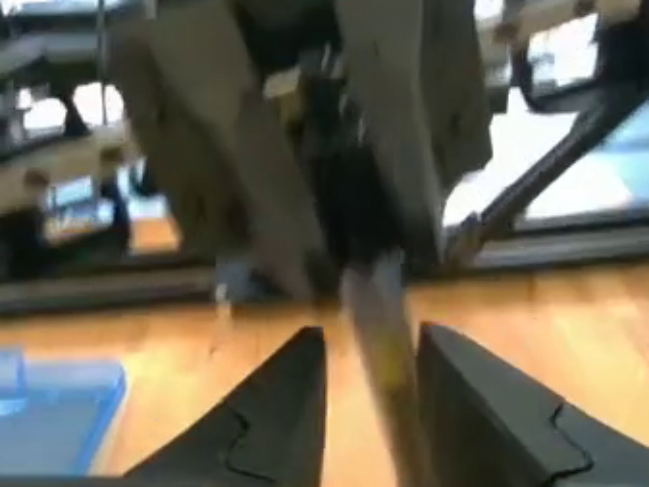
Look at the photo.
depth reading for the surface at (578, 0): 17 centimeters
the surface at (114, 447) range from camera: 42 centimeters
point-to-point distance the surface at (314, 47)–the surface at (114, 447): 36 centimeters
